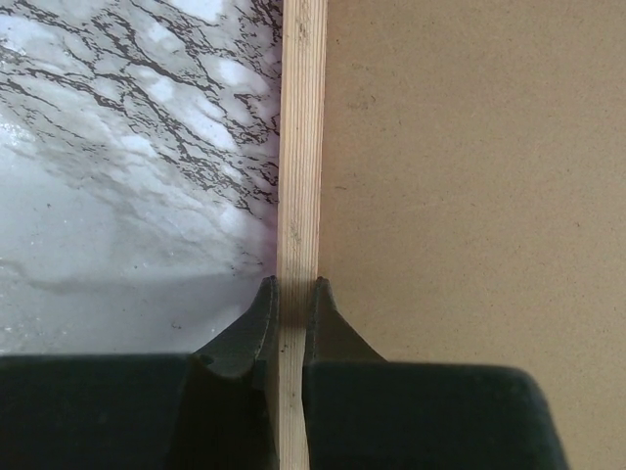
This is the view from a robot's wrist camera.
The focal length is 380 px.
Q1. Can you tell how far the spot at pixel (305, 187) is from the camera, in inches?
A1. The camera is 5.6 in from the spot at pixel (305, 187).

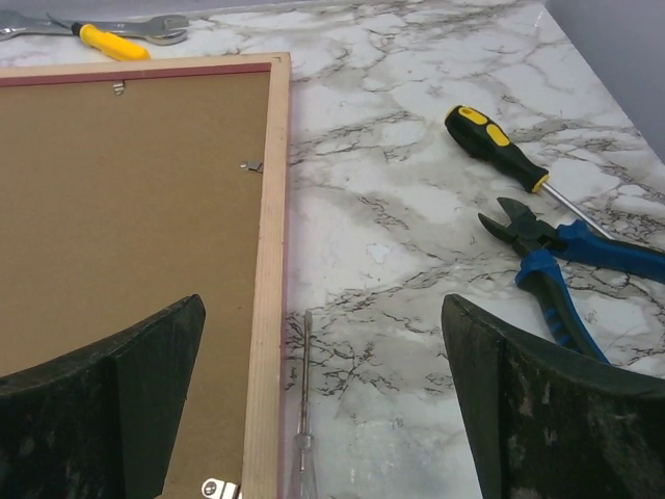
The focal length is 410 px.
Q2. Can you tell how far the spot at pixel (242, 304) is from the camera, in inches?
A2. The camera is 9.0 in from the spot at pixel (242, 304).

